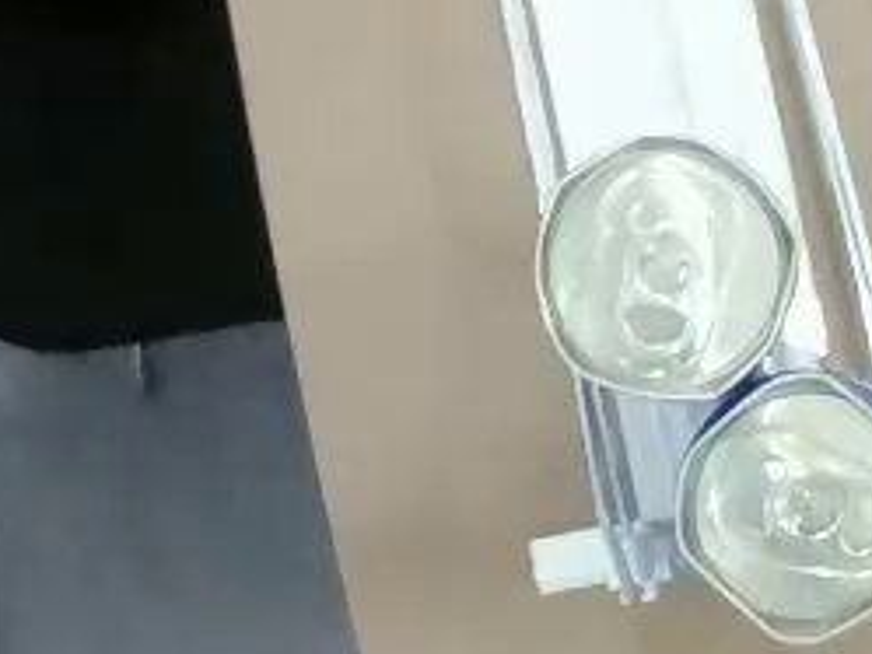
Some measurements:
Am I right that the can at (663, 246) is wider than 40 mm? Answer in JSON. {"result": true}
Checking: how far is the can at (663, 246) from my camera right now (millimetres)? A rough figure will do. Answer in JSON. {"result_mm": 244}
